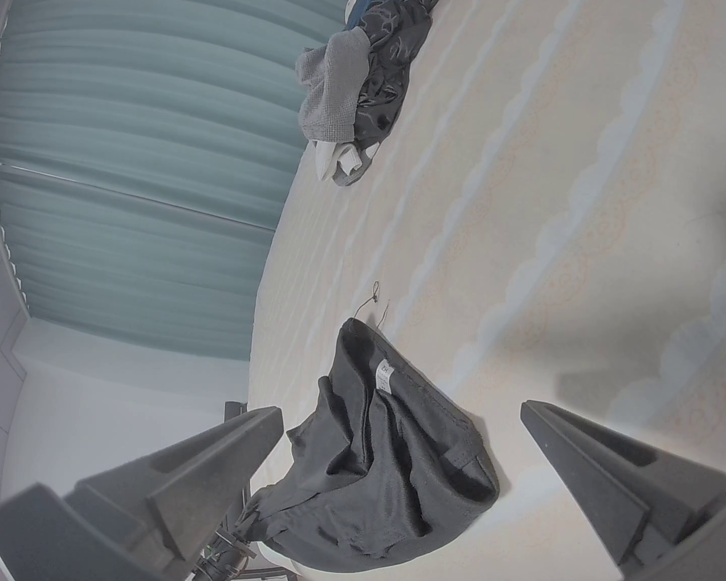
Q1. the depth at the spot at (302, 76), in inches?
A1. I'd estimate 12.2in.

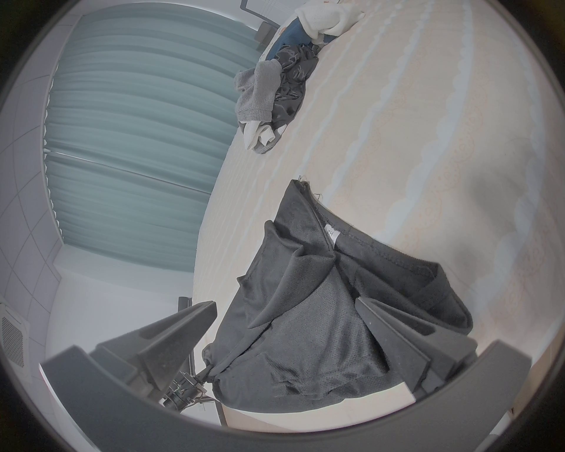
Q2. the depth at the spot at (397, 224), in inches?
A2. I'd estimate 3.8in.

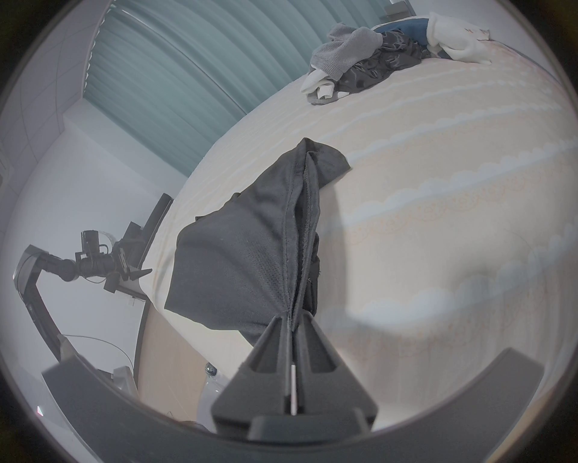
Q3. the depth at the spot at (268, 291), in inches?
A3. I'd estimate 4.7in.

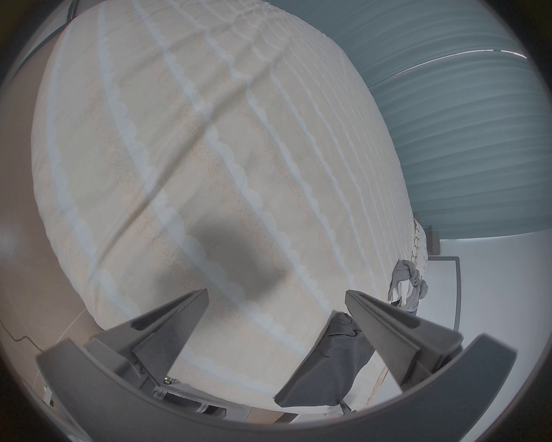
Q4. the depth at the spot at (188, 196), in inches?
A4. I'd estimate 4.6in.

